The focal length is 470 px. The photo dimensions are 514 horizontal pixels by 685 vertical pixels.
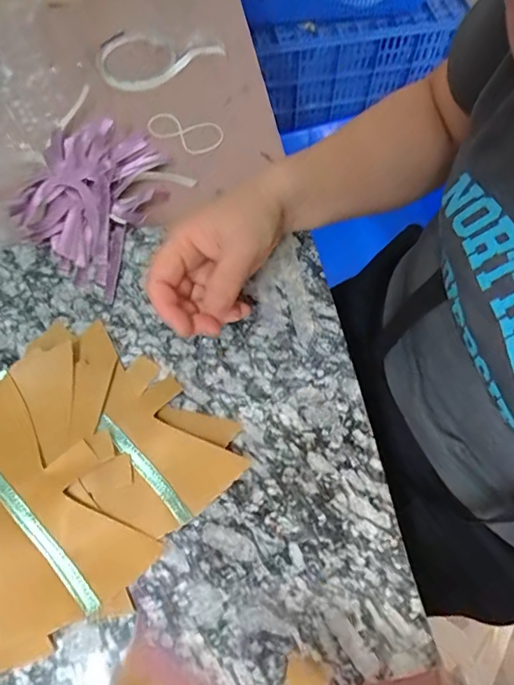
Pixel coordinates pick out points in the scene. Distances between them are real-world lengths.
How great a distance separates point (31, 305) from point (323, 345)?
0.769 ft

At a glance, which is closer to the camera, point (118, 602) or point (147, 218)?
point (118, 602)

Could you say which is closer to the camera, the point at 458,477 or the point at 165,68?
the point at 458,477

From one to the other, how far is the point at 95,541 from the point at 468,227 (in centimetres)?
30.6

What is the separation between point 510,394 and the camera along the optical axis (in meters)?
0.275

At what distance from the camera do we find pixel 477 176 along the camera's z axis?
0.945ft

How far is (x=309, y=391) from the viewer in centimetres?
34.3

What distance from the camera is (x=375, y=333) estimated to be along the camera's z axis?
1.409 ft

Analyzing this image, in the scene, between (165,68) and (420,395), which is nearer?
(420,395)

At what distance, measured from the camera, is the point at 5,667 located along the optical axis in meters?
0.267

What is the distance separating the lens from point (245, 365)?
35.2cm

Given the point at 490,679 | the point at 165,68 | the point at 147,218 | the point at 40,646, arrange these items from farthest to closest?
1. the point at 490,679
2. the point at 165,68
3. the point at 147,218
4. the point at 40,646

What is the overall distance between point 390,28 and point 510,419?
1.099 meters

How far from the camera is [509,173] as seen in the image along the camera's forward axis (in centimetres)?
27.0

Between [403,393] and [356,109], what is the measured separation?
1.038m

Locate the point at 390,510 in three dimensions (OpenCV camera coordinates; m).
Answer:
(0.088, 0.111, 0.308)

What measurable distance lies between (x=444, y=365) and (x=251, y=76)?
1.187 ft

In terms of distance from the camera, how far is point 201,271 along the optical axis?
345 mm

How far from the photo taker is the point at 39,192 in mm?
399

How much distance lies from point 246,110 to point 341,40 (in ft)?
2.488

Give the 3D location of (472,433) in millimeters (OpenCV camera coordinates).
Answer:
(154, 65, 334)

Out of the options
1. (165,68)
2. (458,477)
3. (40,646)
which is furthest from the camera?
(165,68)

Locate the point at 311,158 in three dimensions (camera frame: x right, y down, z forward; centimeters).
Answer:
(4.4, -14.6, 37.1)
